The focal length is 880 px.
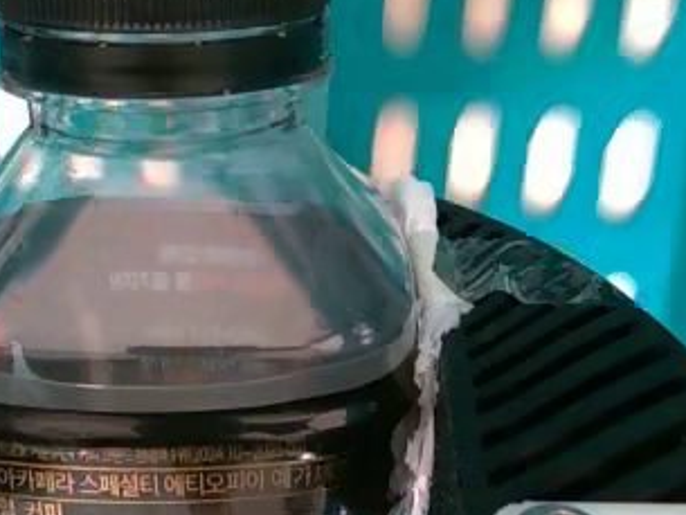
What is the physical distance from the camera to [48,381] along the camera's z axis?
0.087 meters

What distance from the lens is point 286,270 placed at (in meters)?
0.095

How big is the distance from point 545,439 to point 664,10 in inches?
5.60

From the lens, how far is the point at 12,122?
19.6cm

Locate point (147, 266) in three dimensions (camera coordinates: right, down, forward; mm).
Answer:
(-21, 1, 93)

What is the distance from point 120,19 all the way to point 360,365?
44mm

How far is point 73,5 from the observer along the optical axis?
8.8 centimetres

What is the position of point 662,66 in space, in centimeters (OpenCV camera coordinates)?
(7.0, -4.3, 20.2)

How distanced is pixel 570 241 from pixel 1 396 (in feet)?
0.506

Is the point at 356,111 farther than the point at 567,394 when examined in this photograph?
Yes

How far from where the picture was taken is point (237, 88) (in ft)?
0.310

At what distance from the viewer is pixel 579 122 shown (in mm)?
205

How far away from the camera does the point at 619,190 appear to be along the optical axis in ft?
0.688

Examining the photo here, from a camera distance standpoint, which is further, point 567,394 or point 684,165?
point 684,165

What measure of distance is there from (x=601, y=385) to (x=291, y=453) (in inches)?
1.29

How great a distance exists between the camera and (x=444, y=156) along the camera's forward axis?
0.204 m
